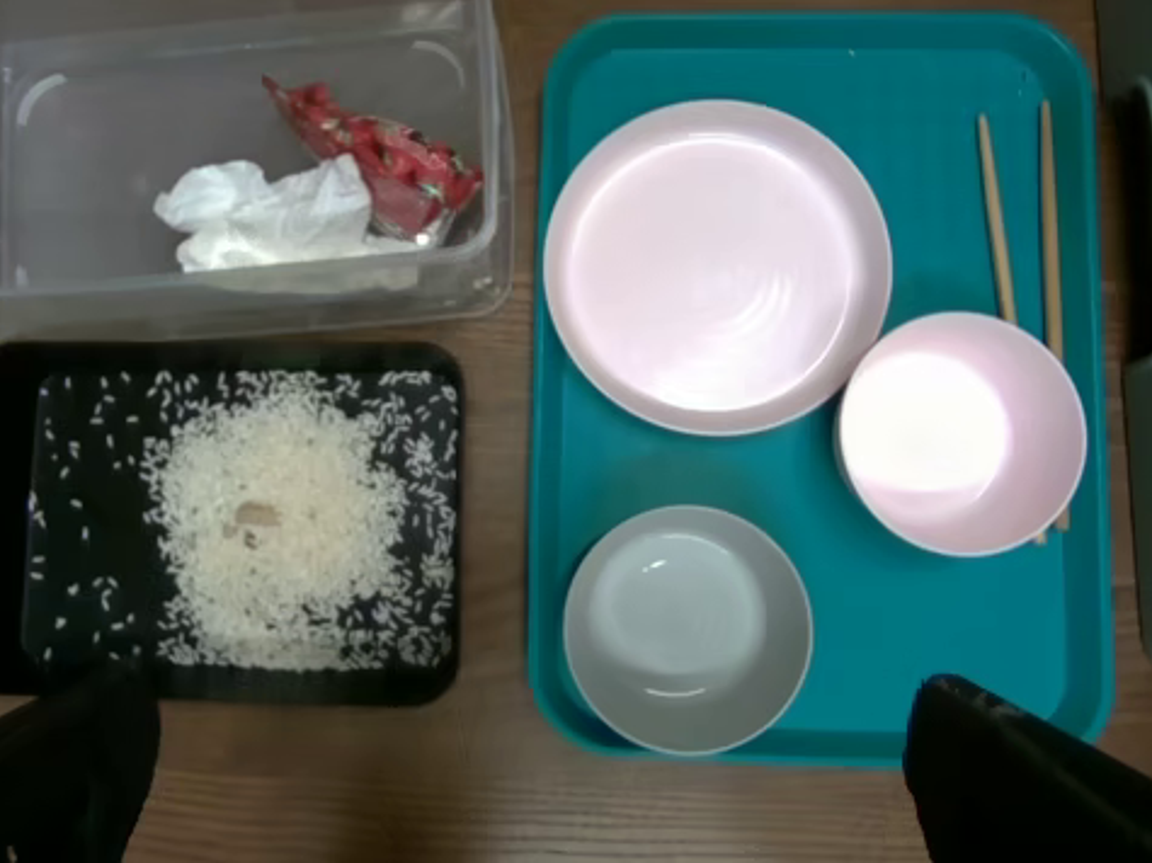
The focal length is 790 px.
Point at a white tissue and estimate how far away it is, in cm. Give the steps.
Pixel: (255, 221)
Edges: (167, 222), (369, 202)
Size in the image = sqrt((369 - 167)^2 + (222 - 202)^2) = 203 px
Actual size ≈ 11.3 cm
Depth = focal length * actual size / size in the image = 790 * 11.3 / 203 = 44.0 cm
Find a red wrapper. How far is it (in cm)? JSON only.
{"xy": [423, 183], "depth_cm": 41.0}
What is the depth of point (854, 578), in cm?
42.5
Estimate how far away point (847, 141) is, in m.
0.45
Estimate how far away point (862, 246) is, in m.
0.43
